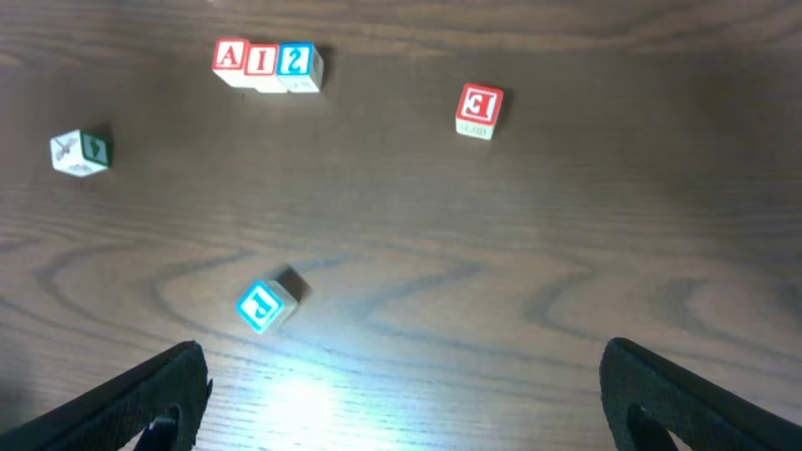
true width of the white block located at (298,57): 37 millimeters
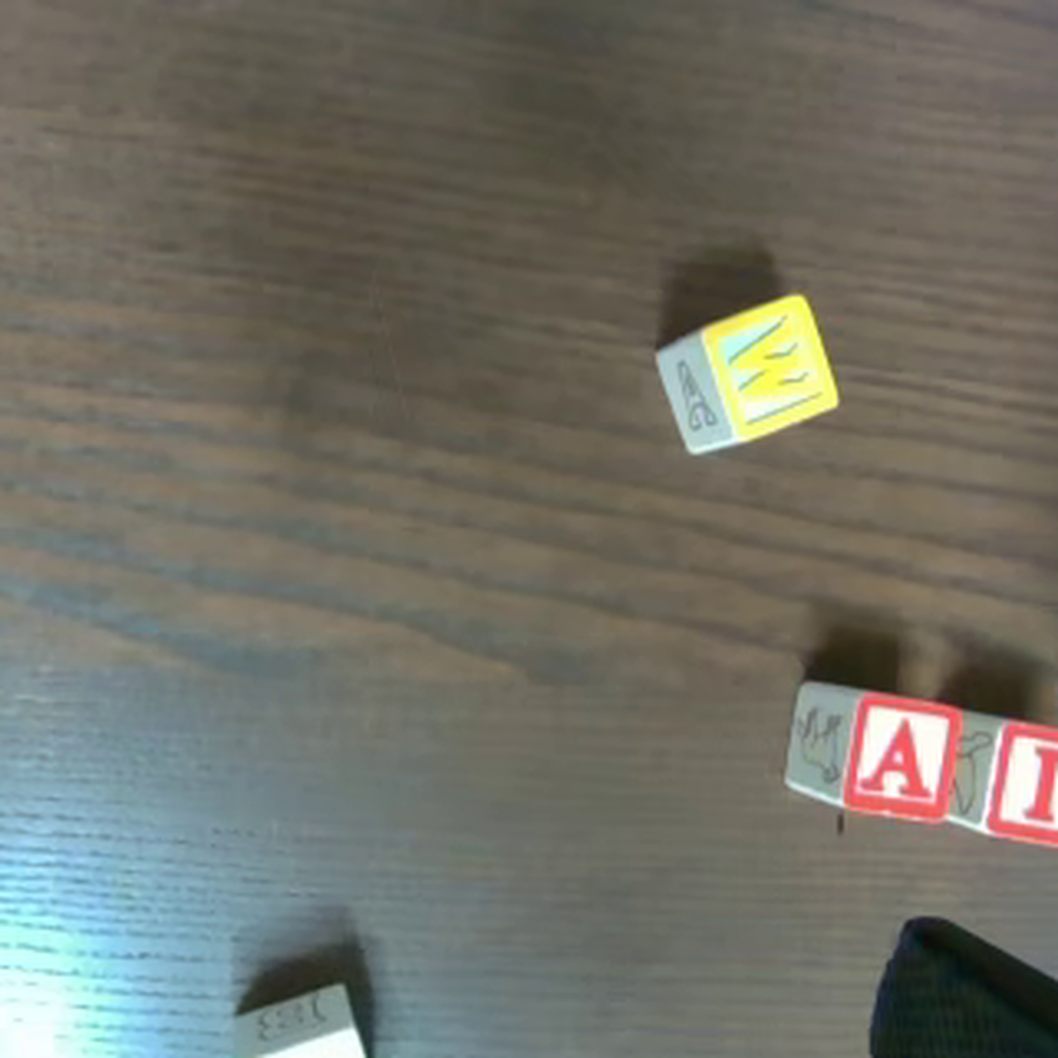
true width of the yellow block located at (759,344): 27 millimeters
